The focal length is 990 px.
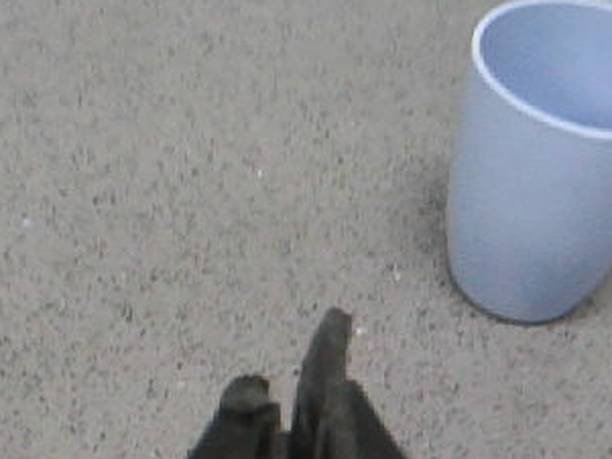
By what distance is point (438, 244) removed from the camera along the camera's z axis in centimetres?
40.9

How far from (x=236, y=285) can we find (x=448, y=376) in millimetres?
87

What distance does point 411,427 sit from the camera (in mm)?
343

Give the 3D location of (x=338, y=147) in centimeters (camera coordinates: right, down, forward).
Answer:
(1.5, -3.7, 44.6)

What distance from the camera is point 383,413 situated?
0.346 metres

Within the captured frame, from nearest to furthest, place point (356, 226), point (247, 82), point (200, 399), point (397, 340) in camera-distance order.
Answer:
point (200, 399) < point (397, 340) < point (356, 226) < point (247, 82)

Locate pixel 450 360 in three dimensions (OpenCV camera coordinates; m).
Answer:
(0.053, 0.048, 0.366)

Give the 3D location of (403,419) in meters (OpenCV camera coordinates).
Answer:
(0.034, 0.066, 0.344)

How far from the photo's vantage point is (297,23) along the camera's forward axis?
51.5cm

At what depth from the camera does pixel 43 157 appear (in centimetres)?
42.3

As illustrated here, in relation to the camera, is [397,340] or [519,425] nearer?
[519,425]

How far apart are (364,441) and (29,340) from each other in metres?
0.277

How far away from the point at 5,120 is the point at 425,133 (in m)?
0.189

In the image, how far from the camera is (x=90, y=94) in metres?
0.457

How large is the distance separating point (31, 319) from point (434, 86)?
22.9 centimetres

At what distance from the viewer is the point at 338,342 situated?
131mm

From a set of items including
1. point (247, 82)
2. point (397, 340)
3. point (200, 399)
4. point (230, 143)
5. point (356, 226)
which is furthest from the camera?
point (247, 82)

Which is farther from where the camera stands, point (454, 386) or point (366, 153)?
point (366, 153)

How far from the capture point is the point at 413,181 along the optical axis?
1.424 feet

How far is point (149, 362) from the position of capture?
1.155ft

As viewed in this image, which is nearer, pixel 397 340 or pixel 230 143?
pixel 397 340

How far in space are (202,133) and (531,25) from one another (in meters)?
0.159

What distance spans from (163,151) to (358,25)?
14.3 cm
